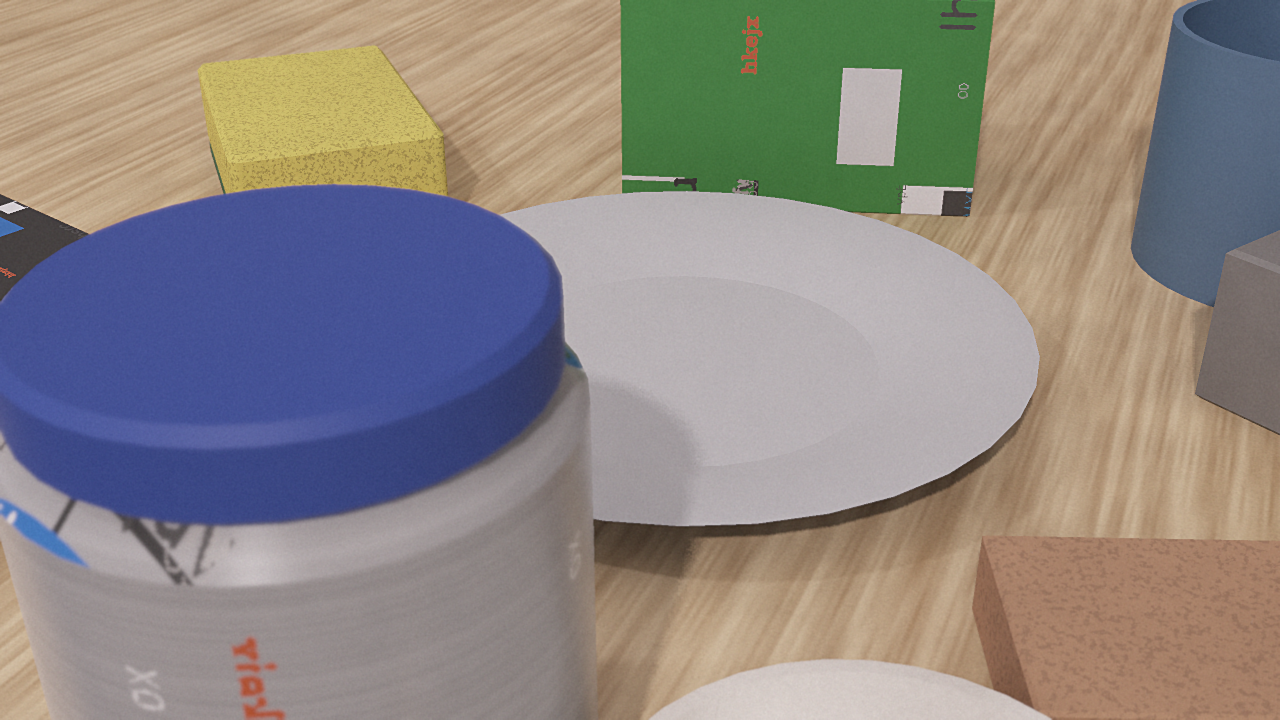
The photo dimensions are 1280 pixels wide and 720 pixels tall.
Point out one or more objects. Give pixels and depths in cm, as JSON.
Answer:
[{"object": "sponge", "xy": [319, 123], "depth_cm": 47.9}]

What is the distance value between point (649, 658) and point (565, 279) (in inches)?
6.80

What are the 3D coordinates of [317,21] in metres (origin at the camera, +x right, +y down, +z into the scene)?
(-0.168, -0.176, 0.725)

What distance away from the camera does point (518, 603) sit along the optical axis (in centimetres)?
19.6

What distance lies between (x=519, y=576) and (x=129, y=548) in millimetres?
51

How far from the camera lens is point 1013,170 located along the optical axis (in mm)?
538

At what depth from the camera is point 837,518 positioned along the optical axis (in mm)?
338

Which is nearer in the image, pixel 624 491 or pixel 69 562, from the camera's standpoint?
pixel 69 562

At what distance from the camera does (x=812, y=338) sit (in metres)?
0.410

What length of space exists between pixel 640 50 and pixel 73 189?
0.222 metres

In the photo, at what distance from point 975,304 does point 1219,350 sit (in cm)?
6.7

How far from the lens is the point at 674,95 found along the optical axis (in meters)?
0.487

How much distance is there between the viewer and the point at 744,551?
0.327 m

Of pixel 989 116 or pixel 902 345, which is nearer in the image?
pixel 902 345

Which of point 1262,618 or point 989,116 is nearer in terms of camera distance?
point 1262,618

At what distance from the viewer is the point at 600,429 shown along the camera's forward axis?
367mm

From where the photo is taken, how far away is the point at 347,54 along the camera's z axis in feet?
1.804

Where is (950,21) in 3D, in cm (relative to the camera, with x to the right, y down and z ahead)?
(10.4, -11.3, 46.5)
